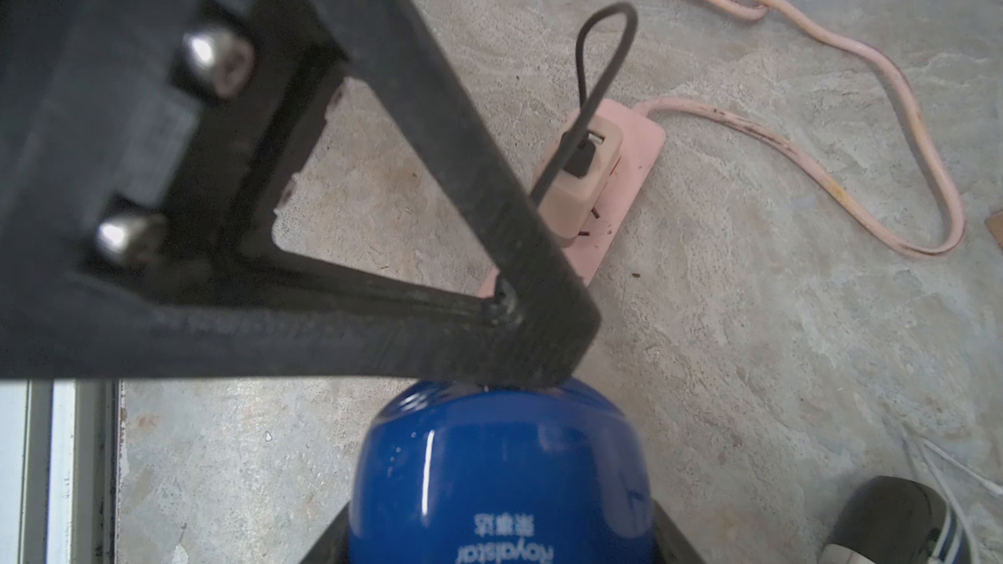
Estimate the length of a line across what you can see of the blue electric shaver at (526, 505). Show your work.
True span: about 5.5 cm
Edges: (350, 505), (652, 505)
Span in the image = 652 - 350 = 302 px
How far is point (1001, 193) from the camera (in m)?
0.308
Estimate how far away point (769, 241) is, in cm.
26.9
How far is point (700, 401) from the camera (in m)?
0.236
